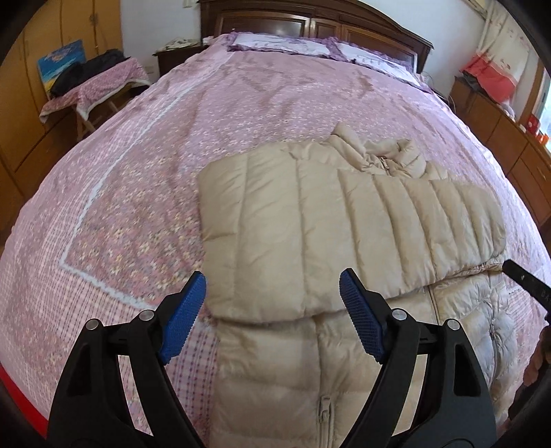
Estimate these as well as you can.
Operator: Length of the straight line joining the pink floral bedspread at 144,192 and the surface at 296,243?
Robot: Approx. 209 millimeters.
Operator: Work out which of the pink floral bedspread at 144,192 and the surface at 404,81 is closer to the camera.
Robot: The pink floral bedspread at 144,192.
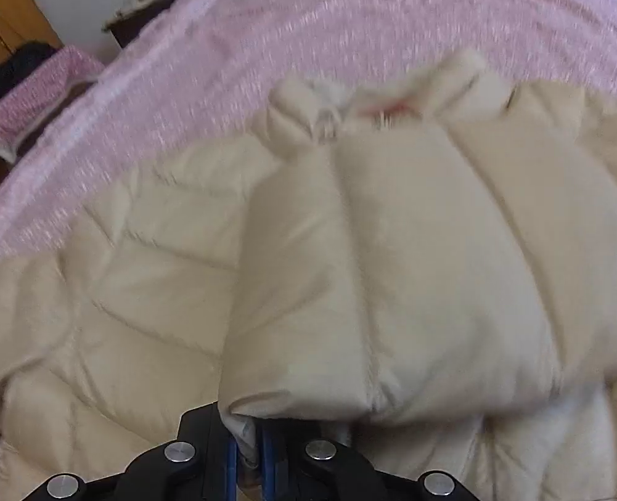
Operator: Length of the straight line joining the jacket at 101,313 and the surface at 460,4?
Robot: Approx. 581 millimeters.
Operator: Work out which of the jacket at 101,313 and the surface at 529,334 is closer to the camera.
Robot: The surface at 529,334.
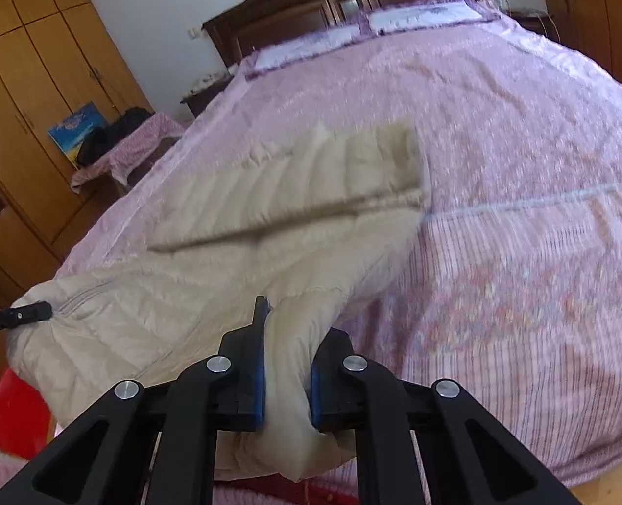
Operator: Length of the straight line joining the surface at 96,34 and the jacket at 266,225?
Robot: Approx. 2809 millimeters.
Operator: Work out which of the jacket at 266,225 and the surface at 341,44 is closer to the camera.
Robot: The jacket at 266,225.
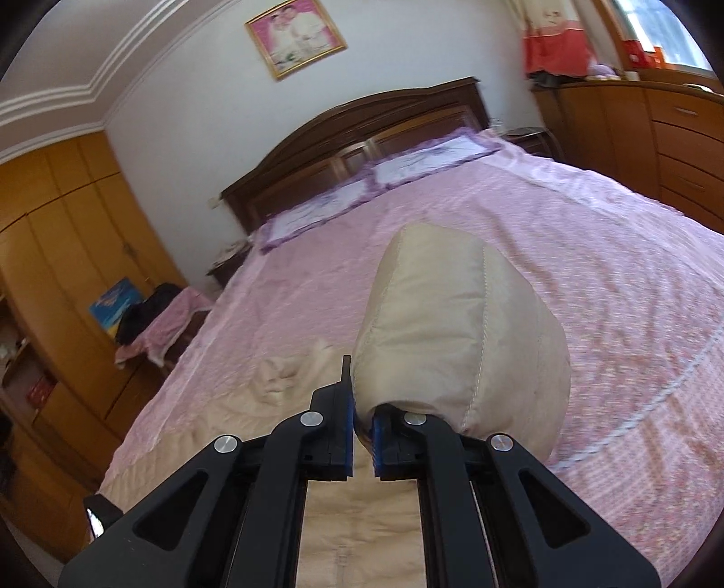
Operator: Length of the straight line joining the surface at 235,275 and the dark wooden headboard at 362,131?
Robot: Approx. 1266 millimeters.
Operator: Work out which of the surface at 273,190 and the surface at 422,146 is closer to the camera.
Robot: The surface at 422,146.
